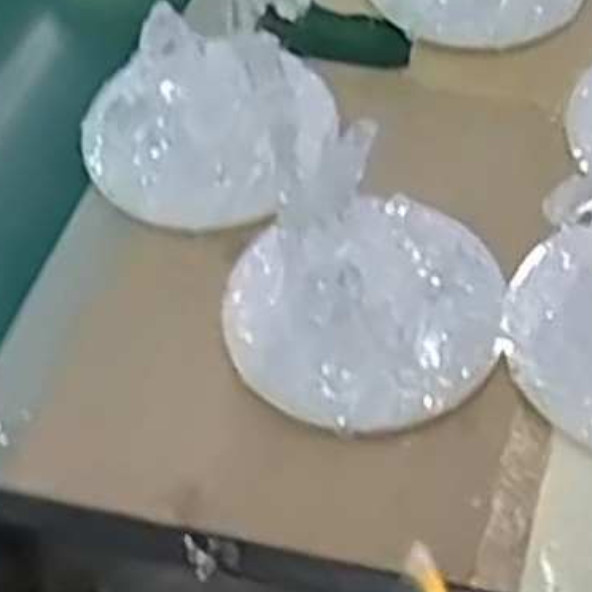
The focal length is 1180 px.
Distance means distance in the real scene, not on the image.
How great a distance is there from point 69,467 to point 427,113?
0.943 feet

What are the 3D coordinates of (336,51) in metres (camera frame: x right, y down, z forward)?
(0.024, -0.144, 0.695)

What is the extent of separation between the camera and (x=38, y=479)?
52.0cm

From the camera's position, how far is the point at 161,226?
604 millimetres

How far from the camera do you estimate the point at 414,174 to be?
692 mm

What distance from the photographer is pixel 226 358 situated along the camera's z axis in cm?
54.0

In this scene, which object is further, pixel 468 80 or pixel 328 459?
pixel 468 80

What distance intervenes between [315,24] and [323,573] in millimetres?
391

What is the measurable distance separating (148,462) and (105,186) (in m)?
0.16

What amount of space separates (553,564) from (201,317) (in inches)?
7.75

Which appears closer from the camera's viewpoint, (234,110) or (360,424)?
(360,424)

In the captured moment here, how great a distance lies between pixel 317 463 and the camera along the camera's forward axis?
0.51m

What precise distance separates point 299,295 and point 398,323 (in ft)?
0.15

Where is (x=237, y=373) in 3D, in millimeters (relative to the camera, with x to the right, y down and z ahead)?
(-26, 35, 535)

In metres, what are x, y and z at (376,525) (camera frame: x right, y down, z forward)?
(0.035, 0.100, 0.508)

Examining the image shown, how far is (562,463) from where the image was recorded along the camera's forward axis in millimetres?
498

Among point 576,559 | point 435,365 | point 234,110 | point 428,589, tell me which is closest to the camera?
point 428,589

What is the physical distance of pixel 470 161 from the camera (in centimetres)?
68.3

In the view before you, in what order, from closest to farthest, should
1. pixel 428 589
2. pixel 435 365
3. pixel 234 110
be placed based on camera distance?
1. pixel 428 589
2. pixel 435 365
3. pixel 234 110

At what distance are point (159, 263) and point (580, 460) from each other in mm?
222

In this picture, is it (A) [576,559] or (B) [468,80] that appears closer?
(A) [576,559]

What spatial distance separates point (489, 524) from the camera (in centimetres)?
48.6

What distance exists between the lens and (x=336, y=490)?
512mm
